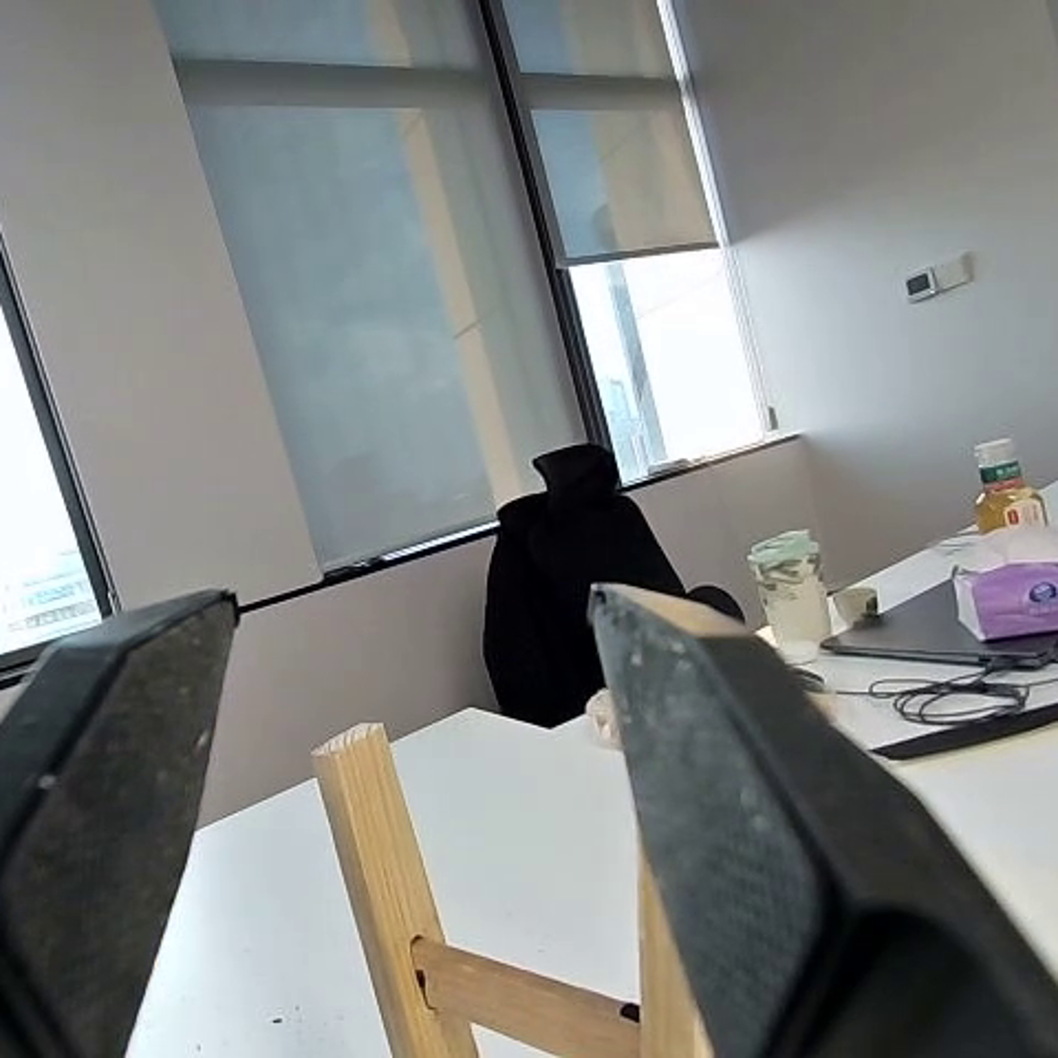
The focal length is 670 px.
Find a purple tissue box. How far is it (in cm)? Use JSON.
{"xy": [1010, 600], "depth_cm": 71.7}
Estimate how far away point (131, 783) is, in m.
0.071
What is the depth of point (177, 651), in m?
0.082
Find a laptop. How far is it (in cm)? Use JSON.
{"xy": [922, 629], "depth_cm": 83.1}
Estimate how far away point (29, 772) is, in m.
0.059
